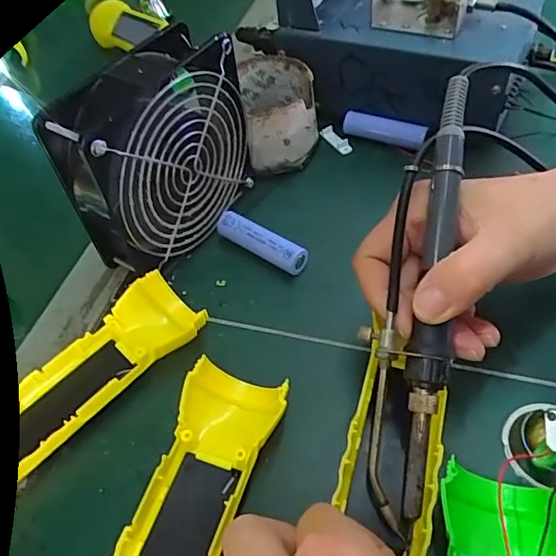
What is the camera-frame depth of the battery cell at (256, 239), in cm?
33.8
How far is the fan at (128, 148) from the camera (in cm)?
32.0
